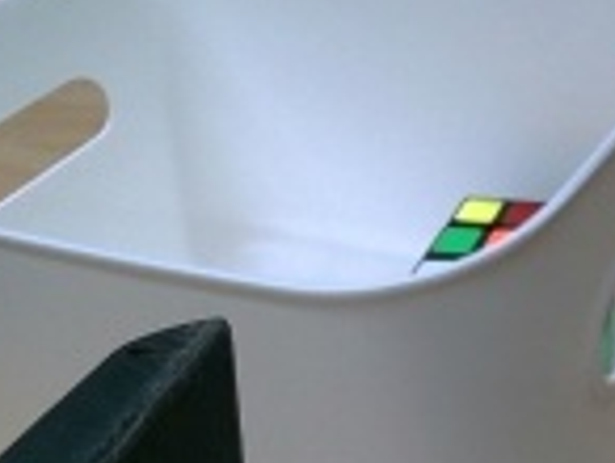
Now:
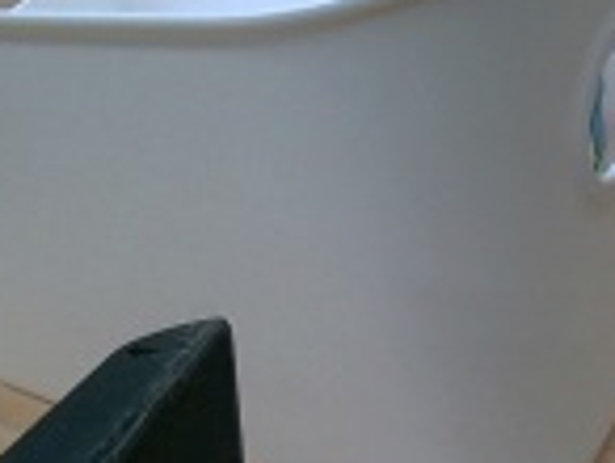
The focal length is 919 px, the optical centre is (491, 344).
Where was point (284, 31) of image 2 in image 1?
[349, 301]
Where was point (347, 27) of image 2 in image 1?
[401, 300]
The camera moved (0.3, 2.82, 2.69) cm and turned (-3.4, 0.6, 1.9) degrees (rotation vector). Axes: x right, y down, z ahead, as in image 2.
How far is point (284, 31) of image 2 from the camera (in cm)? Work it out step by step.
Match in image 1: (349, 301)
Lens distortion: small
With the camera's turn undone = (349, 301) rotated by (3.4, -0.6, -1.9) degrees = (336, 251)
Parallax in y = 251 − 31 = 220 px
Pixels from centre = 251 − 344 = -93 px
Depth = (focal length × move down − pixels from centre × move ahead) / parallax = (919 × 2.82 − (-93) × 2.69) / 220 = (2591.58 − (-250.17)) / 220 = 2841.75 / 220 = 12.9 cm
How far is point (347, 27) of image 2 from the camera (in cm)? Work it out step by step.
Match in image 1: (401, 300)
Lens distortion: small
With the camera's turn undone = (401, 300) rotated by (3.4, -0.6, -1.9) degrees = (389, 248)
Parallax in y = 248 − 27 = 221 px
Pixels from centre = 248 − 344 = -96 px
Depth = (focal length × move down − pixels from centre × move ahead) / parallax = (919 × 2.82 − (-96) × 2.69) / 221 = (2591.58 − (-258.24)) / 221 = 2849.82 / 221 = 12.9 cm
